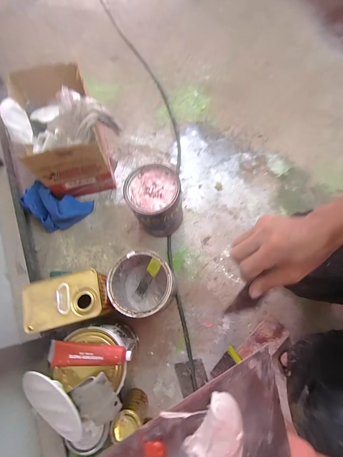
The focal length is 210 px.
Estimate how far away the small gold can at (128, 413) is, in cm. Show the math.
Edge pixels: (140, 389), (114, 443)
Actual span ≈ 15.3 cm
Span in the image = √((140 − 114)² + (443 − 389)²) = 60 px
Distance from the camera = focal length × actual span / span in the image = 210 × 15.3 / 60 = 53.5 cm
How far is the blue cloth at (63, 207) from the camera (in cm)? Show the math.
Edge pixels: (25, 190), (90, 213)
Actual span ≈ 24.5 cm
Span in the image = √((90 − 25)² + (213 − 190)²) = 69 px
Distance from the camera = focal length × actual span / span in the image = 210 × 24.5 / 69 = 74.6 cm
